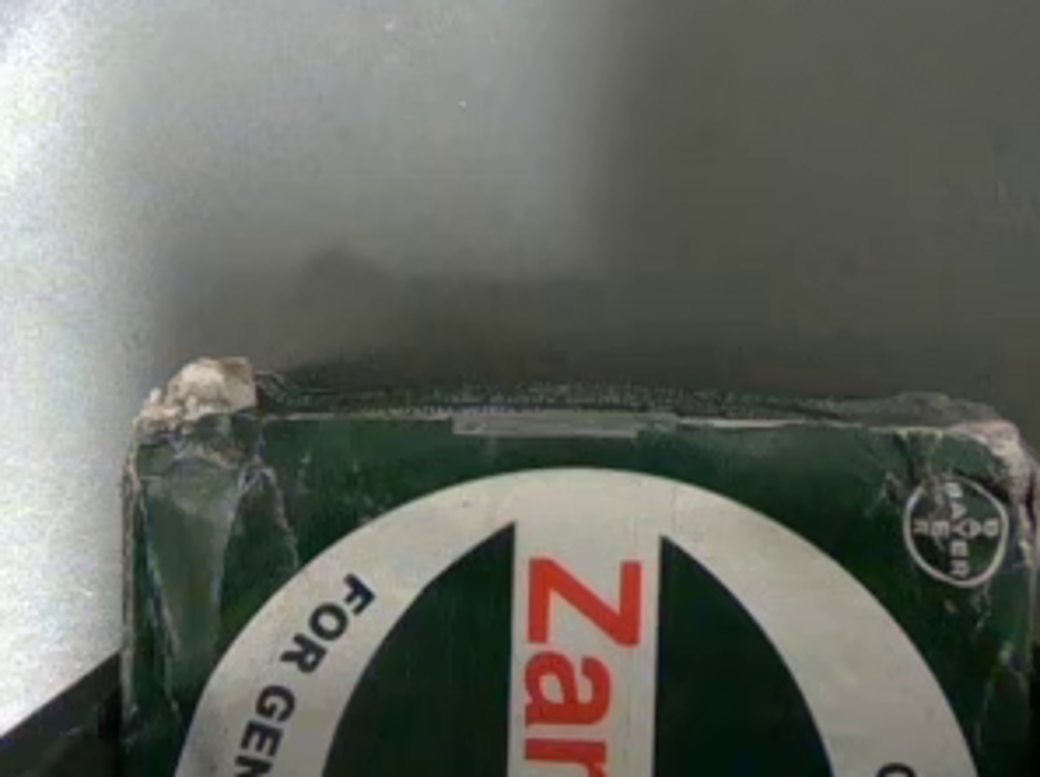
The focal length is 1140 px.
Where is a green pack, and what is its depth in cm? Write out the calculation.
Pixel: (583, 638)
Opposite edges: (128, 646), (1027, 663)
Size in pixels = sqrt((1027 - 128)^2 + (663 - 646)^2) = 899 px
Actual size ≈ 5.9 cm
Depth = focal length * actual size / size in pixels = 1140 * 5.9 / 899 = 7.5 cm
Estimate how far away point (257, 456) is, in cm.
7.5
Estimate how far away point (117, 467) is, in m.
0.101
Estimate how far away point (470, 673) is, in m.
0.074
